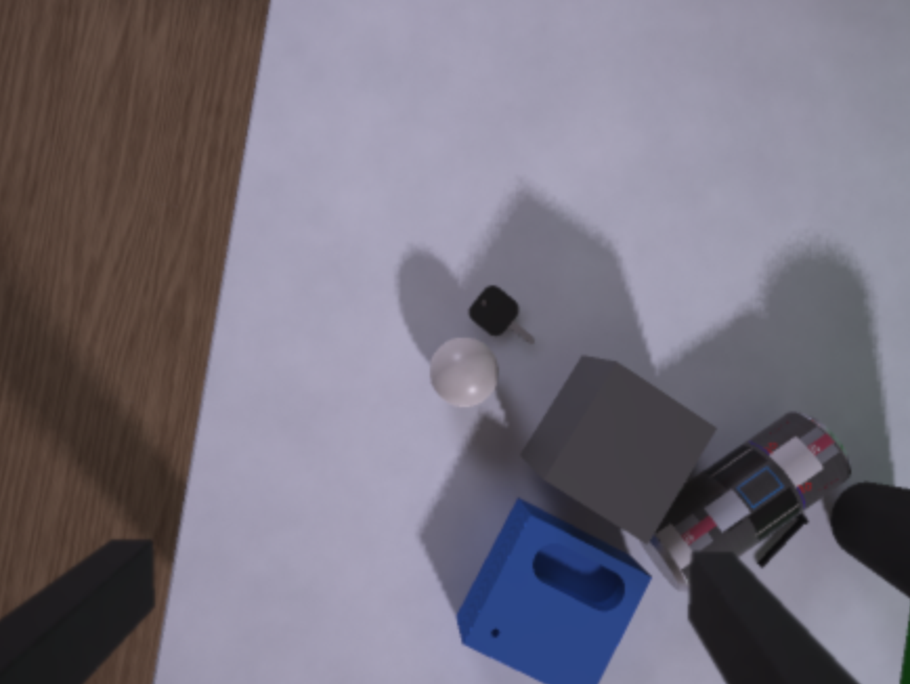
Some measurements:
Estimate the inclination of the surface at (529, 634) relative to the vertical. 90 deg
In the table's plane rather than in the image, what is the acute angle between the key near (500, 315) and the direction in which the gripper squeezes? 38 deg
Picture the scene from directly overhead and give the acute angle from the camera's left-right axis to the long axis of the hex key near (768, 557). 43 deg
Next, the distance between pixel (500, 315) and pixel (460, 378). 0.06m
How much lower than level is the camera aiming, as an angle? 84 deg
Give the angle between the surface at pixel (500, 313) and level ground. 0 deg
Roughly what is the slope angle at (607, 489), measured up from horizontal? 0 deg
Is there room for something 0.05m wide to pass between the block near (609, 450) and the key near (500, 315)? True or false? false
